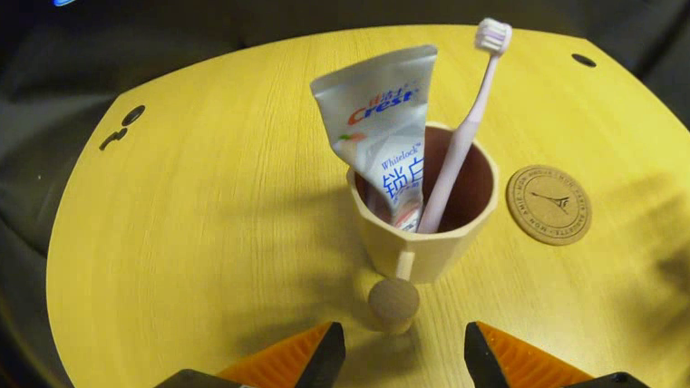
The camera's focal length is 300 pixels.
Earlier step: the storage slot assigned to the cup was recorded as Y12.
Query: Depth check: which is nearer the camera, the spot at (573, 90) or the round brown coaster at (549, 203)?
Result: round brown coaster at (549, 203)
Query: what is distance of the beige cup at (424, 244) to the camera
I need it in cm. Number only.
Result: 11.6
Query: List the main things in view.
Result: Cup, toothpaste tube, toothbrush, round coaster, table, gripper fingers
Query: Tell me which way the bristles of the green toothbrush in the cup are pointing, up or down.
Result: The toothbrush is pale pink, not green, and its bristled head is at the top.
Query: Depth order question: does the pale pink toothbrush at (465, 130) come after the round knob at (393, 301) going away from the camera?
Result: Yes.
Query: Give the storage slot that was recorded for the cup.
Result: Slot Y12
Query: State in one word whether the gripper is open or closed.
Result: Open
